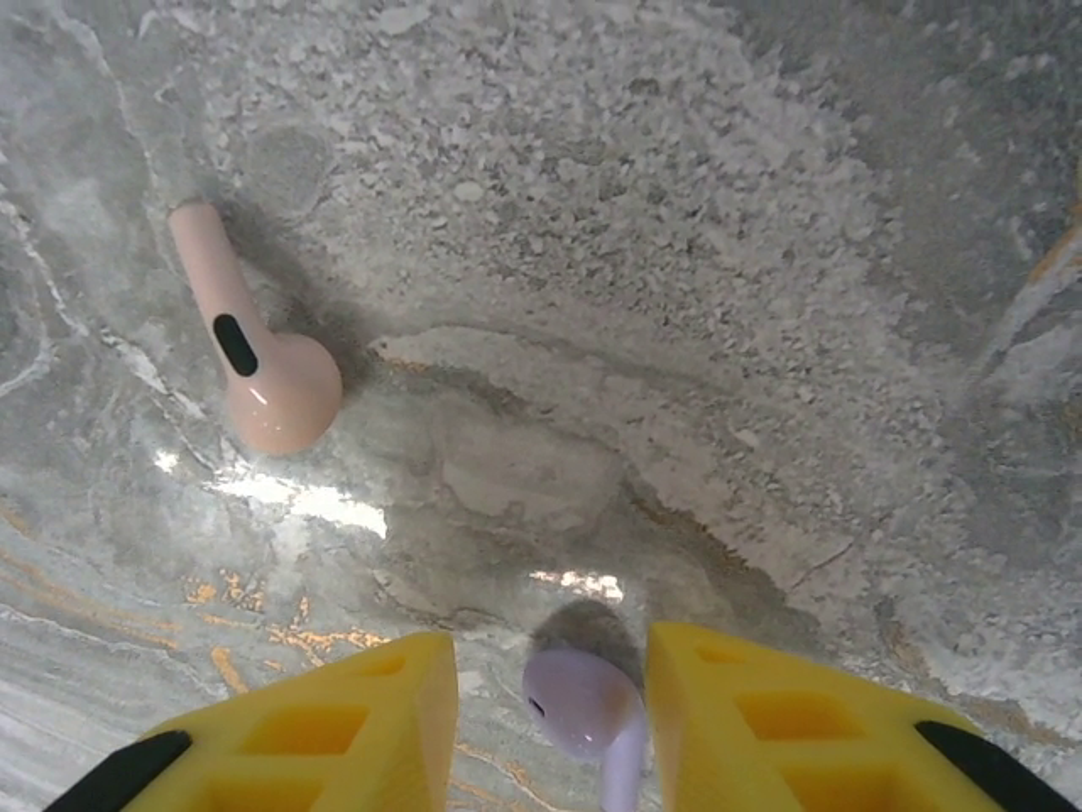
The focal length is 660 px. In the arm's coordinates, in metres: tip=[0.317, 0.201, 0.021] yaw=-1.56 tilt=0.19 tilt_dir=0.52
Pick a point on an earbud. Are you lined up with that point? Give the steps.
Earbud: pixel (587, 709)
Going straight down, the gripper lands at: (554, 625)
Offset right in the picture ≈ 0.005 m
Offset up in the picture ≈ -0.009 m
Picture right, in the arm's axes = (cos(yaw), sin(yaw)) = (cos(-1.56), sin(-1.56)) = (0.011, -1.000)
Picture up, in the arm's axes = (-sin(yaw), cos(yaw)) = (1.000, 0.011)
Move = offset right × picture right + offset up × picture up = 0.005 × (0.011, -1.000) + (-0.009) × (1.000, 0.011) = (-0.009, -0.005) m
New position = tip + move = (0.317, 0.201) + (-0.009, -0.005) = (0.308, 0.196) m
Distance to move = √((-0.009)² + (-0.005)²) = 0.010 m
Lined up (within 0.02 m)? 0.010 < 0.02, so yes
